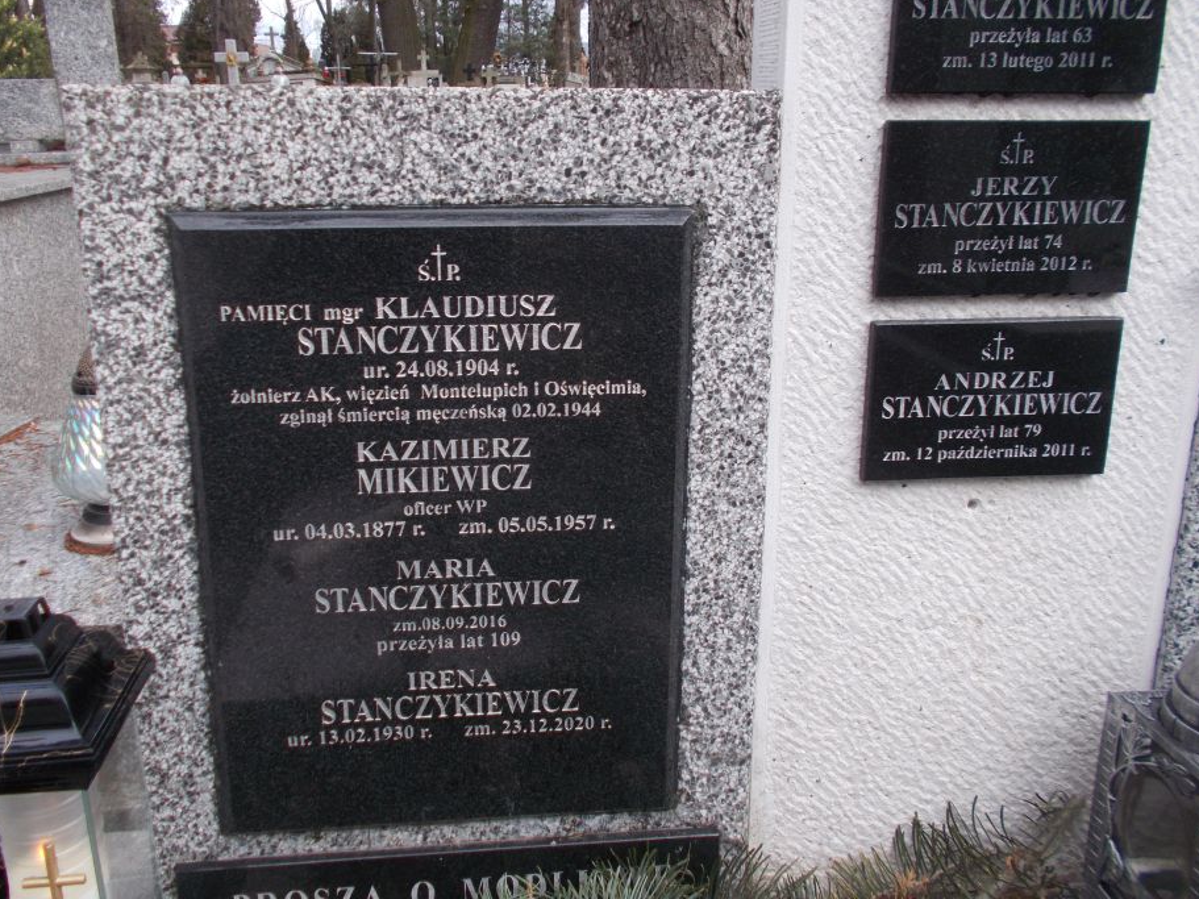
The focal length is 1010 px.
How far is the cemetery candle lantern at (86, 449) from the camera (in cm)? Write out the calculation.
Edges: (84, 349), (107, 553)
Real size ≈ 30.9 cm
Size in pixels = √((107 − 84)² + (553 − 349)²) = 205 px
Distance from the camera = focal length × real size / size in pixels = 1010 × 30.9 / 205 = 152.2 cm
